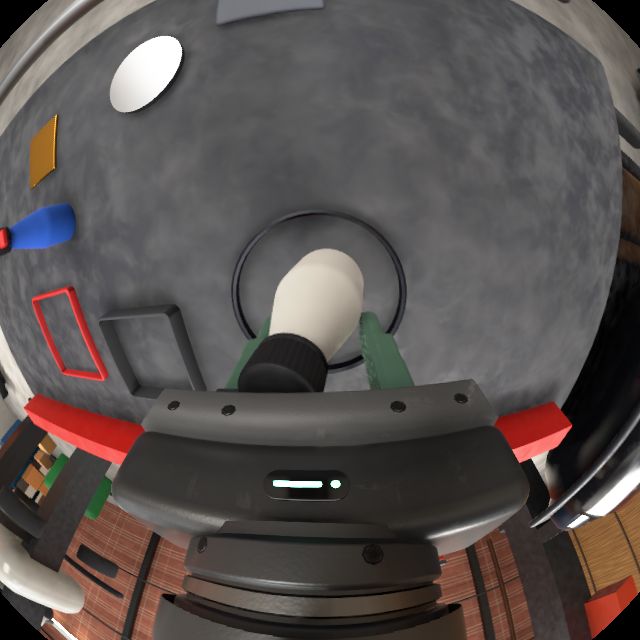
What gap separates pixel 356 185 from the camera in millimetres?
198

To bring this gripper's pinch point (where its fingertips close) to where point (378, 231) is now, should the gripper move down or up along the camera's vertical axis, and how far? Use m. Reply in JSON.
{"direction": "up", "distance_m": 0.085}

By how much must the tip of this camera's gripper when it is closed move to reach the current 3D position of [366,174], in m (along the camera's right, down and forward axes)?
(0.040, -0.132, 0.029)

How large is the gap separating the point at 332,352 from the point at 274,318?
0.030 metres

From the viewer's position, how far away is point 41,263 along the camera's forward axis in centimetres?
22.1

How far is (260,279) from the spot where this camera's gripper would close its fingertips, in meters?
0.104

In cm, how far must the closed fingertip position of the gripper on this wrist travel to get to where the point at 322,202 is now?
11.6

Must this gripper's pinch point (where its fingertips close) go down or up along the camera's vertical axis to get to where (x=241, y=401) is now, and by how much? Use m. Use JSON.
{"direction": "down", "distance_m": 0.020}

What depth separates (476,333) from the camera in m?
0.260

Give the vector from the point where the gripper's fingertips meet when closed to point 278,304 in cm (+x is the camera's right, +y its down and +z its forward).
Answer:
(-2.1, -1.2, -4.4)

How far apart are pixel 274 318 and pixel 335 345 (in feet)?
0.099

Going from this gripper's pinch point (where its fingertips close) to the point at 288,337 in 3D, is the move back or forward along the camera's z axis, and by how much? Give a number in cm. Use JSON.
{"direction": "back", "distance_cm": 7.2}

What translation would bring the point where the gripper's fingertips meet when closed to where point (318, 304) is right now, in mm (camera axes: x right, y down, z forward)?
(-1, -12, -52)

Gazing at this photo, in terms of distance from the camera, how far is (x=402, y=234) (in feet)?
0.708

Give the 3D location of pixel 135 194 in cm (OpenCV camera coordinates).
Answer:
(-19.6, -13.3, 19.5)

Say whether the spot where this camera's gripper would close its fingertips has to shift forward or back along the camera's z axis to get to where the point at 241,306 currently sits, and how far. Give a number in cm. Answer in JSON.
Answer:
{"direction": "forward", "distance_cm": 8.7}

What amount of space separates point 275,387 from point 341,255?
0.109 metres

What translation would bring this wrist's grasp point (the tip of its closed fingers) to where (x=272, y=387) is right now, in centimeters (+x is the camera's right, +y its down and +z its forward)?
(-1.6, 1.7, -8.4)

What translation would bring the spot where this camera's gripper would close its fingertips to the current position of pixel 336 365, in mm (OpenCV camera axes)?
(18, 45, 112)

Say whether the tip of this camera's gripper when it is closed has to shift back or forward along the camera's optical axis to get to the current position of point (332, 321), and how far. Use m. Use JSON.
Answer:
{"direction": "back", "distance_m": 0.053}
